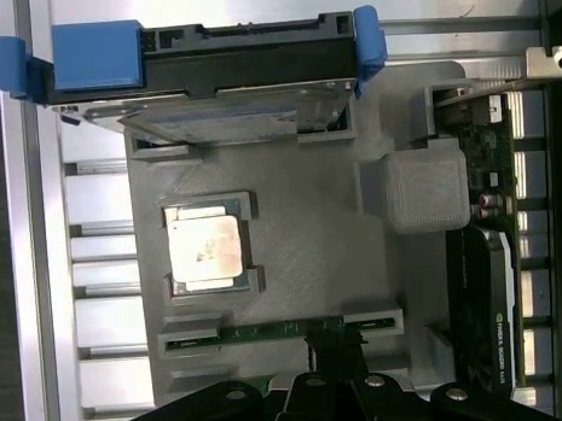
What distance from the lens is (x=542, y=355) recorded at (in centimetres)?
31.1

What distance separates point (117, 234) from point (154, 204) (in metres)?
0.034

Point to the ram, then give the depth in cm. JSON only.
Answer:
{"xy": [281, 331], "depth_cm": 29.6}

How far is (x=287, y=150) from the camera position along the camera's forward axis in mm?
298

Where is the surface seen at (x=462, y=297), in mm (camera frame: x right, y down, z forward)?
(100, 48, 256)

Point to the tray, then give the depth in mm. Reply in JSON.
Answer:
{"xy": [293, 259], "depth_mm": 302}

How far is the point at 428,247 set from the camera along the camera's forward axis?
0.298 metres

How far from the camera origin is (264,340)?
0.930ft

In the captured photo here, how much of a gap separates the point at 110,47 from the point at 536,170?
0.272 m

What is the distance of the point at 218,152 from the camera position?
29.9 centimetres

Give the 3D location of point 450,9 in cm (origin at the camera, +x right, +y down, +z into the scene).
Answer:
(11.0, -13.2, 29.9)

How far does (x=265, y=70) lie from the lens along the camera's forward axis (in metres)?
0.149

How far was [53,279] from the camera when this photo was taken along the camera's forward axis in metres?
0.316

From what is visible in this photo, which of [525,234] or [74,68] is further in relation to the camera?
[525,234]

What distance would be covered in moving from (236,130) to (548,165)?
20.4 cm

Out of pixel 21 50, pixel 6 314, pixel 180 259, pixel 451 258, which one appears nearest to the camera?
pixel 21 50

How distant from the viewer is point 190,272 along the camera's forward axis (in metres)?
0.291

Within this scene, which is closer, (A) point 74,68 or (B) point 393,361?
(A) point 74,68

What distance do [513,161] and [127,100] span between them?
0.171 m
